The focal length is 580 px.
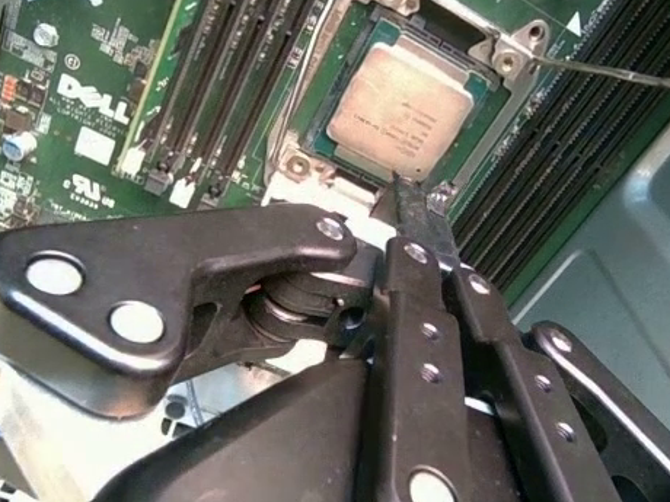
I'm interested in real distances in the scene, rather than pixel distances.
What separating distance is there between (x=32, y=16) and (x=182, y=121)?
0.059 meters

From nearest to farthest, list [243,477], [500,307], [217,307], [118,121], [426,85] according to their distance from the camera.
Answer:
1. [243,477]
2. [217,307]
3. [500,307]
4. [426,85]
5. [118,121]

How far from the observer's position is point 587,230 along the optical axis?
0.231 meters

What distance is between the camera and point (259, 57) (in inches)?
8.00

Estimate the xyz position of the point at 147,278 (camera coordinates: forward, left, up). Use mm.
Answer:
(77, 25, -4)

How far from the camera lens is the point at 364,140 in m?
0.210

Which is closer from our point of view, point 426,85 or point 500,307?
point 500,307

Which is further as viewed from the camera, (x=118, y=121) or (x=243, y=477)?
(x=118, y=121)

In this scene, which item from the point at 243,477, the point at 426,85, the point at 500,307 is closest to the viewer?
the point at 243,477

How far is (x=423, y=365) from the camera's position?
82mm

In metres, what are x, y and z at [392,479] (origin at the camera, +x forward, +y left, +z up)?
(0.061, -0.006, -0.024)

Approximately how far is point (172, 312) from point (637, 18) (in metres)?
0.190

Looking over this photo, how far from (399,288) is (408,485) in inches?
1.83

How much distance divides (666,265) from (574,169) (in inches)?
2.03

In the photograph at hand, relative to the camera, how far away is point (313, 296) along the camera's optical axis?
10.9cm

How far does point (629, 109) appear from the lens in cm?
20.7

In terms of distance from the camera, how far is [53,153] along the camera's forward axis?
0.745 ft

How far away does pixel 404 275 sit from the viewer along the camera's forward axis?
10.9 cm

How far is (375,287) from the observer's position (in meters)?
0.108

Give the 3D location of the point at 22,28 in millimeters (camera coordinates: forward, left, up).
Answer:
(203, 108, 77)

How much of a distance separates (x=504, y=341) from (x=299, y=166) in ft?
0.442

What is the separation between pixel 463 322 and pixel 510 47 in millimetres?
122

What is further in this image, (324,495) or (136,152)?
(136,152)
